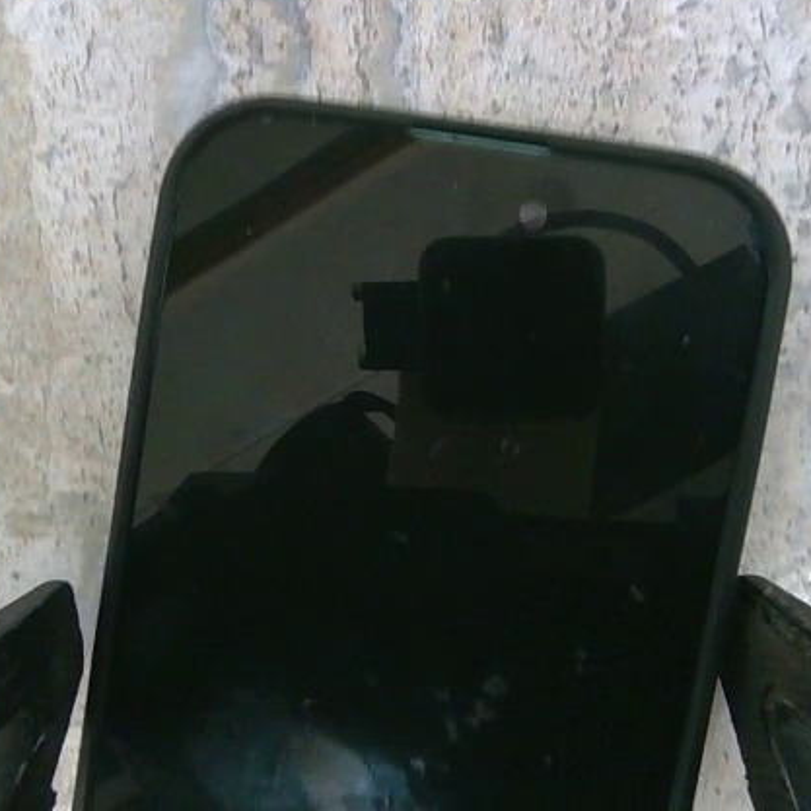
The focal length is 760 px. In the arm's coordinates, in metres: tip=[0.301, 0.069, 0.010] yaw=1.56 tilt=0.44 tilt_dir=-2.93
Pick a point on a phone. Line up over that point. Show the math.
Phone: pixel (438, 522)
Going straight down, the gripper lands at: (403, 620)
Gap right in the picture ≈ 0.005 m
Gap up in the picture ≈ 0.013 m
Picture right, in the arm's axes = (cos(yaw), sin(yaw)) = (cos(1.56), sin(1.56)) = (0.011, 1.000)
Picture up, in the arm's axes = (-sin(yaw), cos(yaw)) = (-1.000, 0.011)
Move = gap right × picture right + gap up × picture up = 0.005 × (0.011, 1.000) + 0.013 × (-1.000, 0.011) = (-0.013, 0.005) m
Target = tip + move = (0.301, 0.069) + (-0.013, 0.005) = (0.288, 0.074) m
Distance to move = √((-0.013)² + 0.005²) = 0.014 m
Lined up before moving (within 0.02 m)? 0.014 < 0.02, so yes
